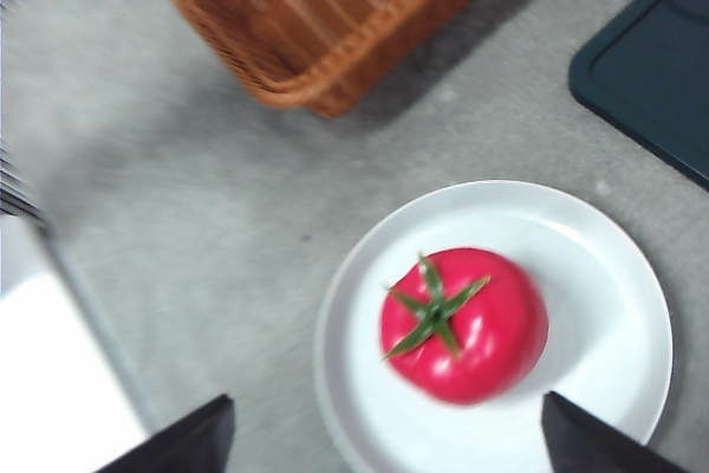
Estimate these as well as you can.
- TCP-closest the plate at (615,354) or the tomato at (463,323): tomato
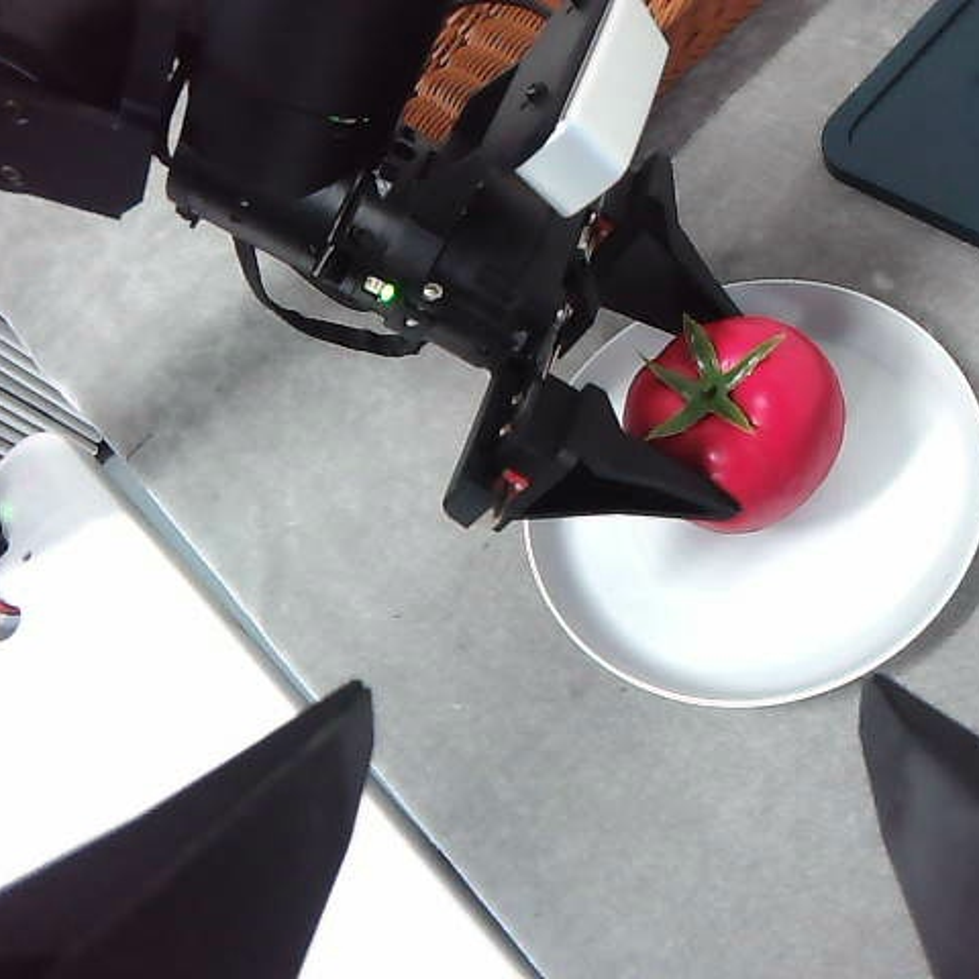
- TCP-closest the tomato at (745,421) or the plate at (843,612): tomato
